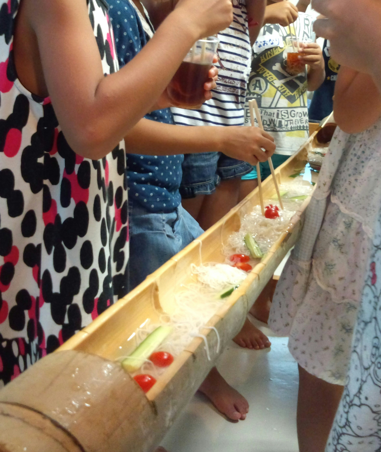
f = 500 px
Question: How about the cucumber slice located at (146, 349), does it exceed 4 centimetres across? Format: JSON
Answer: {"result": false}

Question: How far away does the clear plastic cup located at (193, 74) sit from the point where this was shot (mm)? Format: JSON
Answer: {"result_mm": 650}

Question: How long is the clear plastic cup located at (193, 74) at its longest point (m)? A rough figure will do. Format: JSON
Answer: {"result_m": 0.10}

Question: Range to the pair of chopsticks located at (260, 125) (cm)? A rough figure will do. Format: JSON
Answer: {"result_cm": 82}

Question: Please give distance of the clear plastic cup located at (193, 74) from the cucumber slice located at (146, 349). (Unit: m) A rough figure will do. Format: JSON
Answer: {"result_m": 0.35}

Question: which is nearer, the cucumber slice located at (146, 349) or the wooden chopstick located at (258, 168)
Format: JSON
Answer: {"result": "cucumber slice"}

